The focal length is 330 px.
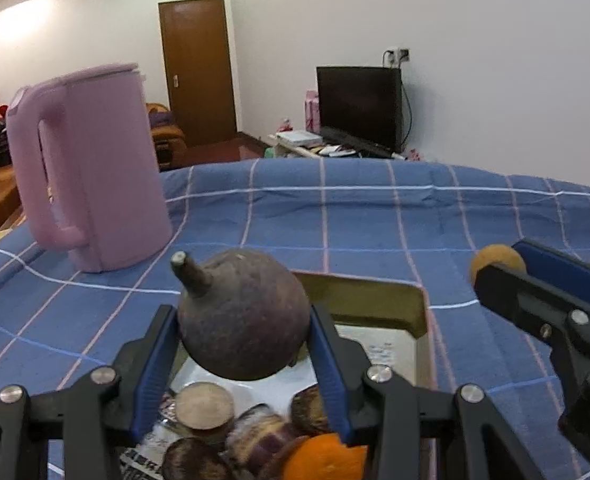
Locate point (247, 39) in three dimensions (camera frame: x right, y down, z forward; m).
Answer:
(-0.472, -2.359, 3.263)

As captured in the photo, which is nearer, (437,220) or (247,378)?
(247,378)

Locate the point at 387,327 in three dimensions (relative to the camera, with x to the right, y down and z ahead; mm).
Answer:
(71, 65, 233)

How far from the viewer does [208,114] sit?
398.3 cm

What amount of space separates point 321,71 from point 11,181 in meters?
2.748

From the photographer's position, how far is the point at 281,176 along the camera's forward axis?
15.75 inches

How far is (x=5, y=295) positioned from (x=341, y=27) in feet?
7.407

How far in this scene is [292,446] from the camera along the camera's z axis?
13.0 cm

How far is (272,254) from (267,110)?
3.341 meters

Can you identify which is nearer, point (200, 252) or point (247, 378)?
point (247, 378)

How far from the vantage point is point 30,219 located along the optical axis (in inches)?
8.24

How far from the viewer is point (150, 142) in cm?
32.4

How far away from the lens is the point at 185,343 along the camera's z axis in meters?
0.100

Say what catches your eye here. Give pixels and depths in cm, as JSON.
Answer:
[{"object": "dark purple-brown mangosteen", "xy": [243, 316], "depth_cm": 9.4}]

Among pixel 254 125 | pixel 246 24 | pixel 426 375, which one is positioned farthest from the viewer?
pixel 254 125

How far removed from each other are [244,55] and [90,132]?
3.930 metres

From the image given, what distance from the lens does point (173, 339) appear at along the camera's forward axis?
102mm

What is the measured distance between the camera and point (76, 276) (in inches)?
11.52
